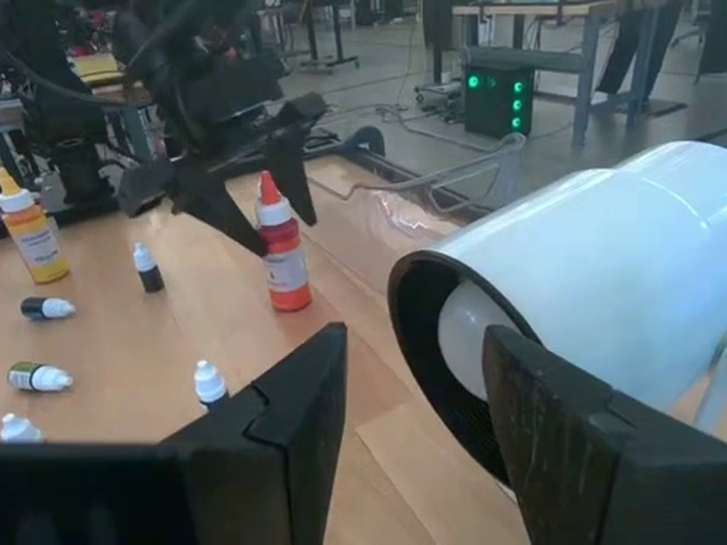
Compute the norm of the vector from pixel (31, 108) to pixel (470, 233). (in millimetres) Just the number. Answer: 634
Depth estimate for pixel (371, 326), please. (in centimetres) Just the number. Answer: 38.8
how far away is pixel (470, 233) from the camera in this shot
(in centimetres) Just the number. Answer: 17.9
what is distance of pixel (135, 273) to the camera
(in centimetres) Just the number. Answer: 50.3
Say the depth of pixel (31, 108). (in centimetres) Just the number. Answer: 59.2
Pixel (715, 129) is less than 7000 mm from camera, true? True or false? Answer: True.
